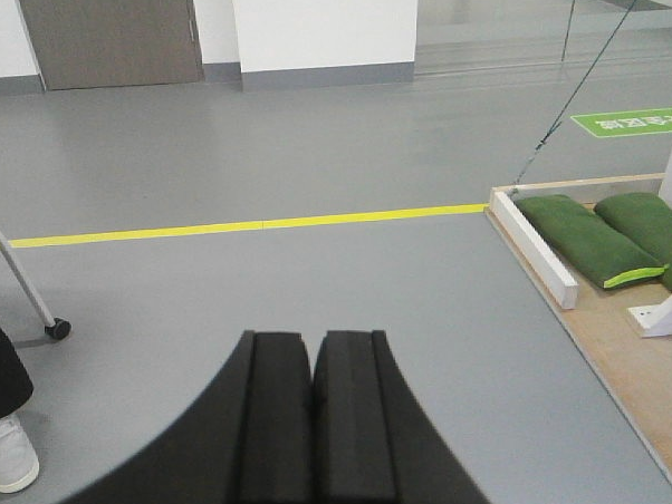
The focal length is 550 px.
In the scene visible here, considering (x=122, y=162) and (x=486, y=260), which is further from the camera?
(x=122, y=162)

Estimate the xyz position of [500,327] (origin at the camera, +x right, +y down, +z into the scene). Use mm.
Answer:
(412, 189, 1412)

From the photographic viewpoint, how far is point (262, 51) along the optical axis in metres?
2.888

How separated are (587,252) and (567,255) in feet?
0.231

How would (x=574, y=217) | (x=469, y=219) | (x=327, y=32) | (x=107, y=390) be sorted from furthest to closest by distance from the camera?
1. (x=327, y=32)
2. (x=469, y=219)
3. (x=574, y=217)
4. (x=107, y=390)

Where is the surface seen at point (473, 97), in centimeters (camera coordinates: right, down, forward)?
(70.4, -79.3, 282.0)

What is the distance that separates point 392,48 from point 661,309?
2.098 metres

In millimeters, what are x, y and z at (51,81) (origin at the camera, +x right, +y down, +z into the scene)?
(-1636, -981, 3091)

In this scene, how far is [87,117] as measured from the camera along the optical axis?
276.5 centimetres

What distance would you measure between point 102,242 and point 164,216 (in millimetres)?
227

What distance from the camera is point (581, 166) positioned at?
2178 millimetres

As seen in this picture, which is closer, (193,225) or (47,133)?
(193,225)

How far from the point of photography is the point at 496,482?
1.068m

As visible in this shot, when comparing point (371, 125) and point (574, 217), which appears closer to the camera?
point (574, 217)

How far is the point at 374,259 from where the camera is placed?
166.6 cm

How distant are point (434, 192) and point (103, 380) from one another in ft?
4.152

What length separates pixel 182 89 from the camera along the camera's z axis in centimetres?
306.9

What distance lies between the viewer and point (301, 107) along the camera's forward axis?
9.108 ft

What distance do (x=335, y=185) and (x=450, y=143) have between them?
0.614 meters

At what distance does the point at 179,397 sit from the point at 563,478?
80.4cm

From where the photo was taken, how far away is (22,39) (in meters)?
2.942

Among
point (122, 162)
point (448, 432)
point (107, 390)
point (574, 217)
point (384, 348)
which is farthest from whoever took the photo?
point (122, 162)

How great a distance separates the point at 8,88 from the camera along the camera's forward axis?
3073 millimetres
